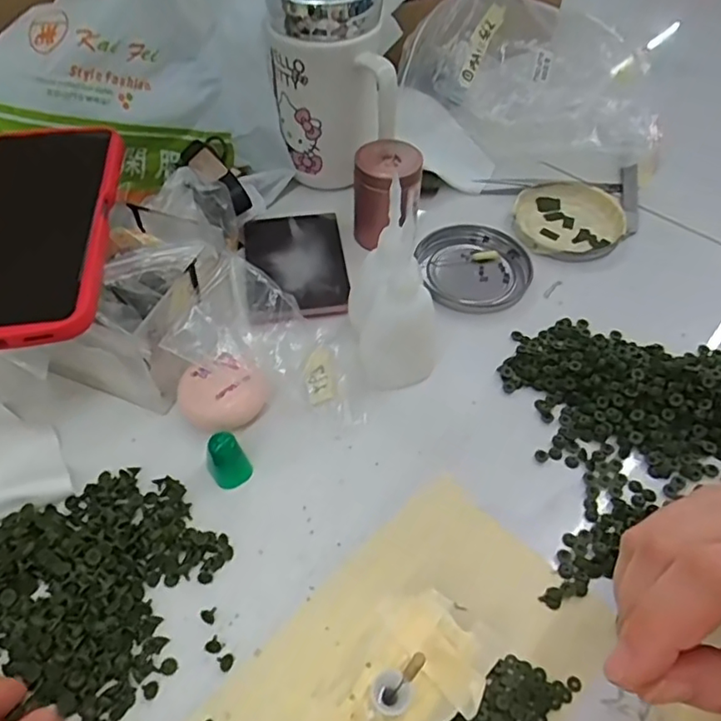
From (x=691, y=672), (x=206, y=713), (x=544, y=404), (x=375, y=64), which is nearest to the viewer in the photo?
(x=691, y=672)

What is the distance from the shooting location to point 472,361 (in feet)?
1.195

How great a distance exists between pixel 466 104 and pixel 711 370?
269 millimetres

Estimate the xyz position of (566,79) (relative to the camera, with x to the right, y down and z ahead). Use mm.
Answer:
(176, -240, 504)

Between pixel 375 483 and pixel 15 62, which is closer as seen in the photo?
pixel 375 483

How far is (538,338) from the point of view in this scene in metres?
0.378

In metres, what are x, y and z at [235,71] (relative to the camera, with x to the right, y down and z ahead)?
(-0.092, -0.212, 0.429)

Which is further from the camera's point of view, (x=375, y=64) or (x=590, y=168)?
(x=590, y=168)

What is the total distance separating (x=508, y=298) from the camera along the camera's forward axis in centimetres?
39.9

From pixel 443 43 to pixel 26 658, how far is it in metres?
0.485

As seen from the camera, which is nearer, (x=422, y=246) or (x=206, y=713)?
(x=206, y=713)

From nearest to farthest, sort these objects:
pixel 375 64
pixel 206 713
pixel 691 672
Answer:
pixel 691 672, pixel 206 713, pixel 375 64

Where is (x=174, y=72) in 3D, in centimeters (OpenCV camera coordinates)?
(-13.5, -21.0, 42.4)

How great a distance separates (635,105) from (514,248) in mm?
190

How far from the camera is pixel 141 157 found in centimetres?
43.8

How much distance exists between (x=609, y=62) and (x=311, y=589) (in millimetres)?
464

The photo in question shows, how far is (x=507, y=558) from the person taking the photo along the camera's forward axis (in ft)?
0.956

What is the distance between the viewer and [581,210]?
455 mm

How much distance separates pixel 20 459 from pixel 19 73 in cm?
24.1

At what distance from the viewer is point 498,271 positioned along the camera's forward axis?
1.364 feet

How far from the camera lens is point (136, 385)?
335 mm

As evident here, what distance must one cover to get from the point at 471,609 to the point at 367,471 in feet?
0.278

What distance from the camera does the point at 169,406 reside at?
33.8 cm
